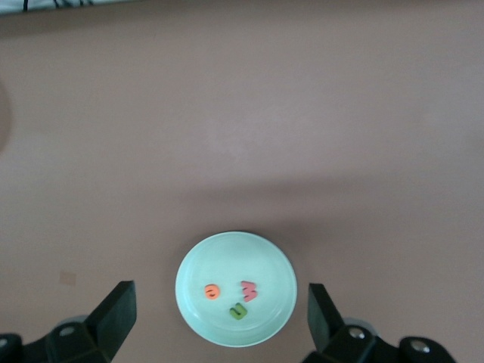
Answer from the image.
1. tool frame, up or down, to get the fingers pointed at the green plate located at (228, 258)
down
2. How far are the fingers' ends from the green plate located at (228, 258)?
33.8 centimeters
